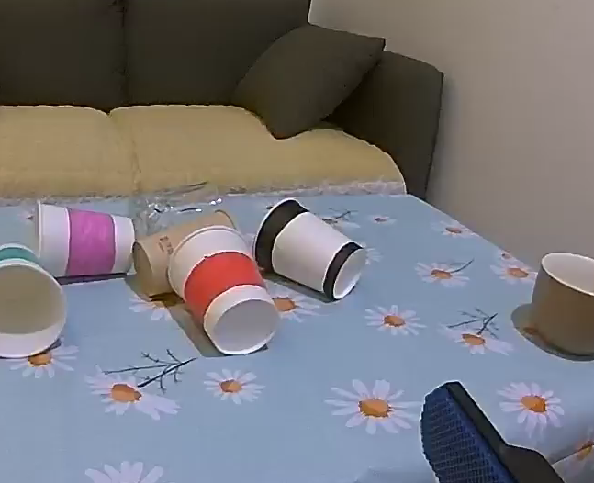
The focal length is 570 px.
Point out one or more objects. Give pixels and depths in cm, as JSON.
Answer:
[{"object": "daisy-print tablecloth", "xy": [289, 473], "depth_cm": 31.9}, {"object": "pink-banded cup", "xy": [84, 241], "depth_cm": 47.9}, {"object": "teal-banded cup", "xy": [16, 303], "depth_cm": 36.7}]

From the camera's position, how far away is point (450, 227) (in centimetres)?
76.9

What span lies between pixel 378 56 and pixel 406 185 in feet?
0.984

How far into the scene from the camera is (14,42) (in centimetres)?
123.5

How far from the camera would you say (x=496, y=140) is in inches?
43.03

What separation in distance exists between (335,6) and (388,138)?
600 millimetres

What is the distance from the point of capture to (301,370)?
1.389ft

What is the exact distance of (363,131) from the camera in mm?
1331

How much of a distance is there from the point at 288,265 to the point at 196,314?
0.129m

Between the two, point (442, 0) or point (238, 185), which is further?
point (442, 0)

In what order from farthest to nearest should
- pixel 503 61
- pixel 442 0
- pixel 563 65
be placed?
pixel 442 0
pixel 503 61
pixel 563 65

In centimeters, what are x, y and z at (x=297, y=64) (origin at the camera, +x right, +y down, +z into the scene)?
(0.8, -42.2, 131.7)

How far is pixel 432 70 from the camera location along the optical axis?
1.187 m

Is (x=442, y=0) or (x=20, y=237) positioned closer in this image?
(x=20, y=237)

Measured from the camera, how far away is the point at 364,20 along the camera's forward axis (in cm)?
148.0

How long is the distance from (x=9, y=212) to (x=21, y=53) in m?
0.839

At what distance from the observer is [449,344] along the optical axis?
481 millimetres

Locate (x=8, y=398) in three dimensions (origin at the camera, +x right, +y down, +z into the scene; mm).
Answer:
(-190, 107, 334)
